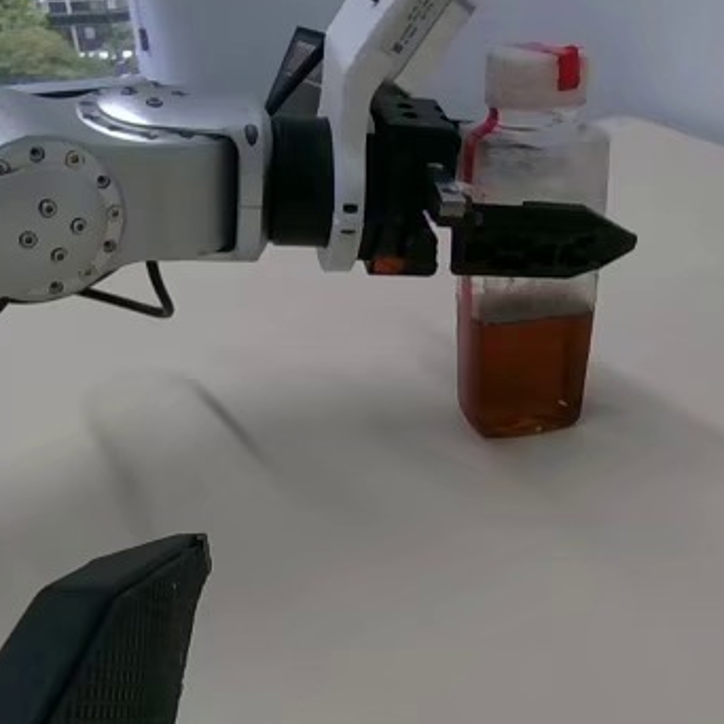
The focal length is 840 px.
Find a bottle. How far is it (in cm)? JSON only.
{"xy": [532, 153], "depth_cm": 33.1}
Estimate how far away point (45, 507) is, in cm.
34.5
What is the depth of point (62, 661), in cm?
6.7
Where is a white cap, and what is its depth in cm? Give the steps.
Pixel: (532, 77)
Opposite edges: (487, 77), (589, 77)
Size in pixels = 589 − 487 = 102 px
Physical size ≈ 4.0 cm
Depth = focal length × physical size / size in pixels = 840 × 4.0 / 102 = 32.9 cm
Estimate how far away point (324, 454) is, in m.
0.373
